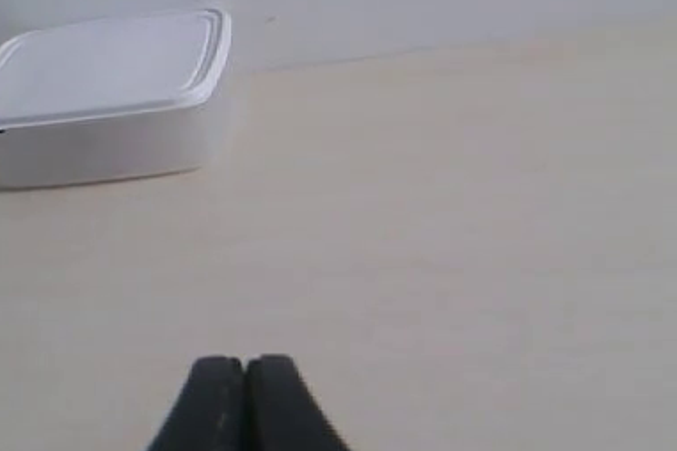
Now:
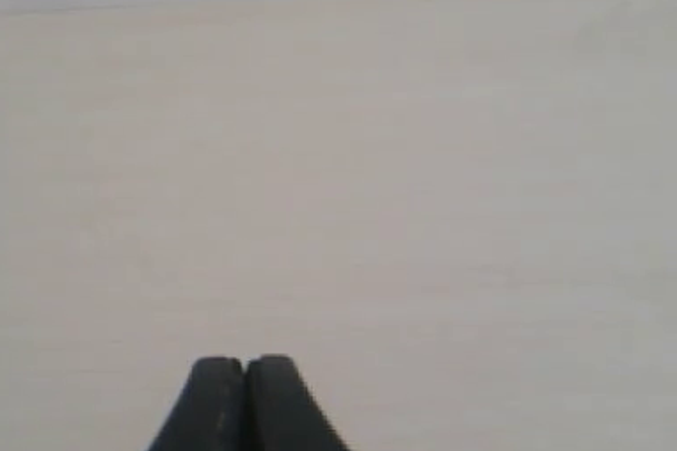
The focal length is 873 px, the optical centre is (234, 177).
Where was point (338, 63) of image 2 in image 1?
[617, 125]
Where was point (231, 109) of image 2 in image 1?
[500, 188]
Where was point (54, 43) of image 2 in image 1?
[305, 108]
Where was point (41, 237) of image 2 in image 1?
[316, 346]
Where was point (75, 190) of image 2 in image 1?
[344, 290]
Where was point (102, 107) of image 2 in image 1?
[361, 186]
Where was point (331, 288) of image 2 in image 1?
[638, 427]
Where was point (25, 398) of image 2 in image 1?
out of view
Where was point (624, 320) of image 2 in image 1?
out of view
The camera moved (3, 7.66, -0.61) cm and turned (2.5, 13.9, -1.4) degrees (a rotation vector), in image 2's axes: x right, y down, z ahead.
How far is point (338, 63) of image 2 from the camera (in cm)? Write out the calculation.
Same point in image 1: (617, 125)
Lens distortion: small
With the camera's turn undone = (617, 125) rotated by (-2.5, -13.9, 1.4) degrees = (385, 172)
Disparity in y = 172 − 63 = 109 px
Pixels from centre = 172 − 177 = -5 px
Depth = (focal length × move down − pixels from centre × move ahead) / disparity = (873 × 7.66 − (-5) × (-0.61)) / 109 = (6687.18 − 3.05) / 109 = 6684.13 / 109 = 61.3 cm
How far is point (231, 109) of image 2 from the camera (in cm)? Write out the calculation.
Same point in image 1: (500, 188)
Lens distortion: small
With the camera's turn undone = (500, 188) rotated by (-2.5, -13.9, 1.4) degrees = (280, 229)
Disparity in y = 229 − 109 = 120 px
Pixels from centre = 229 − 177 = 52 px
Depth = (focal length × move down − pixels from centre × move ahead) / disparity = (873 × 7.66 − 52 × (-0.61)) / 120 = (6687.18 − (-31.72)) / 120 = 6718.9 / 120 = 56.0 cm
